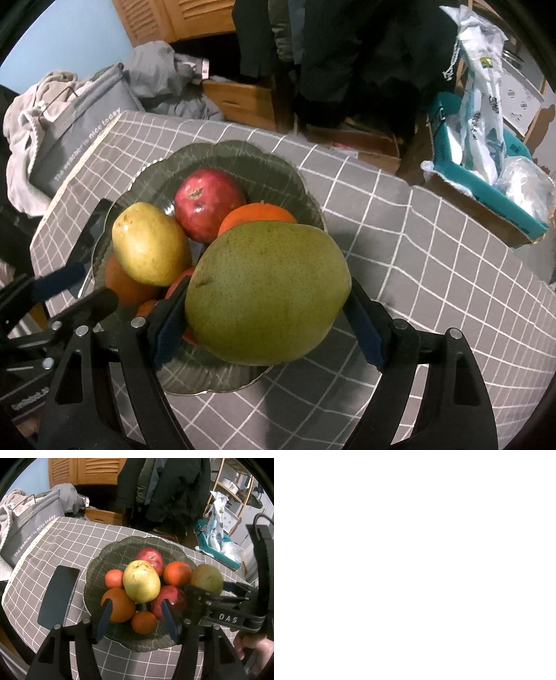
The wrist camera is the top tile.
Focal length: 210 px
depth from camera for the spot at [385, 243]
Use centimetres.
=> 17.0
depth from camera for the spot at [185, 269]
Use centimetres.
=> 16.4
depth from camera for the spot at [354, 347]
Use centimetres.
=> 13.6
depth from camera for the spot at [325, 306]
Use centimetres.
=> 8.2
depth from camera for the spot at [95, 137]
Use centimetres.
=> 34.0
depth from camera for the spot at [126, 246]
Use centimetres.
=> 13.1
